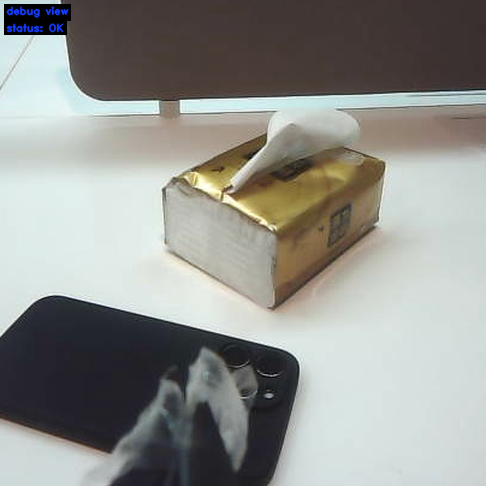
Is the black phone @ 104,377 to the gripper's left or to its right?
left

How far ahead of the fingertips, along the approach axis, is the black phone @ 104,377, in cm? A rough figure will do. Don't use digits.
thirteen centimetres

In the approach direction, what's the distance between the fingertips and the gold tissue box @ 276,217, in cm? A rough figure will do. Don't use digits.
twenty-one centimetres

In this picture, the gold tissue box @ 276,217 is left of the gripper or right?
right

